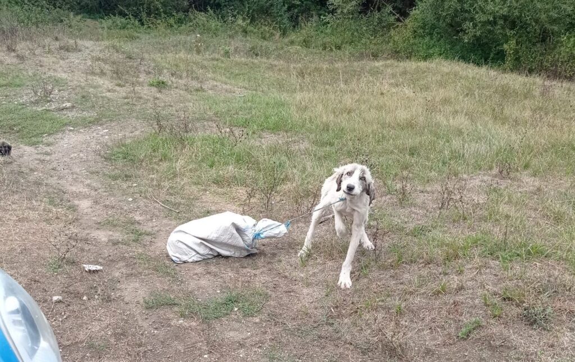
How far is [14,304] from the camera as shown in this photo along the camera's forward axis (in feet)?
5.52

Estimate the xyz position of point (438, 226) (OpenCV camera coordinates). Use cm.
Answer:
(136, 41, 484)

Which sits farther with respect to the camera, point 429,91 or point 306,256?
point 429,91

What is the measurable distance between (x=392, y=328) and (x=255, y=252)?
4.74ft

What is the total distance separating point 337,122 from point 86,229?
4.30 metres

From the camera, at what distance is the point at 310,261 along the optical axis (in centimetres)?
436

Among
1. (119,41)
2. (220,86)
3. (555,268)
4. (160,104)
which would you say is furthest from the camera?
(119,41)

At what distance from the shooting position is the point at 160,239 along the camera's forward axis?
4.68m

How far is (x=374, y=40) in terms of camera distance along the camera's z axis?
697 inches

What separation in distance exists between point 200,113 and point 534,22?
10218 millimetres

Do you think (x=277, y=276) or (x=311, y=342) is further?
(x=277, y=276)

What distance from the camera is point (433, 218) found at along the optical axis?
5008 millimetres

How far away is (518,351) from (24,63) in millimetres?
11046

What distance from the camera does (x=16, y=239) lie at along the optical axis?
432 centimetres

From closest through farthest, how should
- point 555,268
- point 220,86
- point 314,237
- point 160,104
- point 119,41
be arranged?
point 555,268, point 314,237, point 160,104, point 220,86, point 119,41

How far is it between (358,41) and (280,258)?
14547mm

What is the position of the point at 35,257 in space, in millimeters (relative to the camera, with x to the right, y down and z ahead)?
(-1915, 583, 4086)

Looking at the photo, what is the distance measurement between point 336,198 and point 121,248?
71.9 inches

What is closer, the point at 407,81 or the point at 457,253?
the point at 457,253

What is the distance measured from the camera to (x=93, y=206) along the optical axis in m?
5.26

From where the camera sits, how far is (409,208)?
531 cm

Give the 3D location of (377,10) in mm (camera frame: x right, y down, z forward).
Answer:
(3418, -6462, 20375)

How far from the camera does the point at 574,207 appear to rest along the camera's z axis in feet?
17.0
